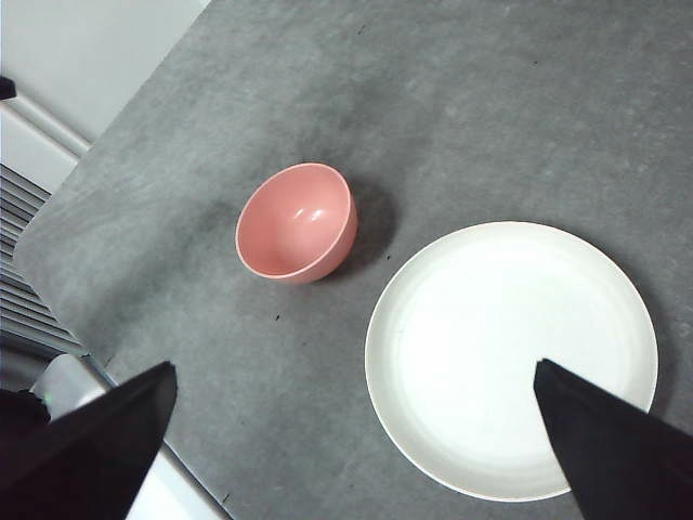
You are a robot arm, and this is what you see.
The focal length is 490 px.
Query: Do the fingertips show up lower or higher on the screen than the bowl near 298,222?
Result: lower
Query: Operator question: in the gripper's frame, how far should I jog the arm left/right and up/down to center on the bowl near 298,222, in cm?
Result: left 5.8 centimetres; down 7.3 centimetres
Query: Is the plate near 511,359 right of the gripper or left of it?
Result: right
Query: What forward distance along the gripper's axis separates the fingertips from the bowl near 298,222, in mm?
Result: roughly 371 millimetres
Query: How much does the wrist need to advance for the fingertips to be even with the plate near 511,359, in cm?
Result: roughly 20.7 centimetres
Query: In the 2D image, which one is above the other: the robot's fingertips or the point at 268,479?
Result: the robot's fingertips
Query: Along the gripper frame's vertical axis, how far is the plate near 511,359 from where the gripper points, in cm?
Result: down 12.9 centimetres
